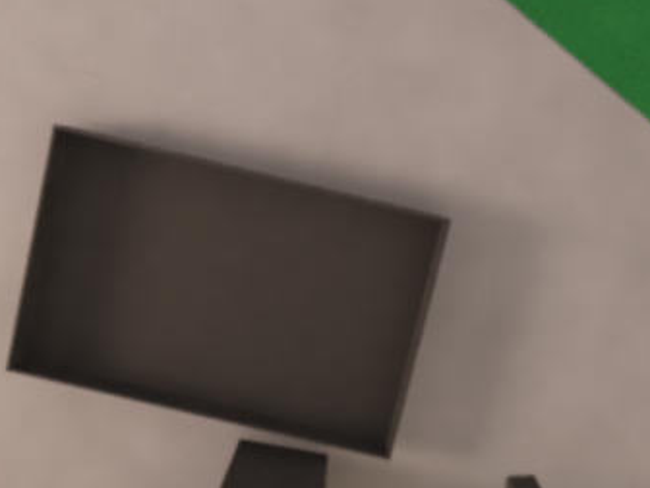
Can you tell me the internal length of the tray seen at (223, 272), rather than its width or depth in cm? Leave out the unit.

23.0

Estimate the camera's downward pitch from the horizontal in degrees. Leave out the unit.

84

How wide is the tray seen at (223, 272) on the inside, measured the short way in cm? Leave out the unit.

14.4

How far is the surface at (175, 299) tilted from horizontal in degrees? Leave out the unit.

0

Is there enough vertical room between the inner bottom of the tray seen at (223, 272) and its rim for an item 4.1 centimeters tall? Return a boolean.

false

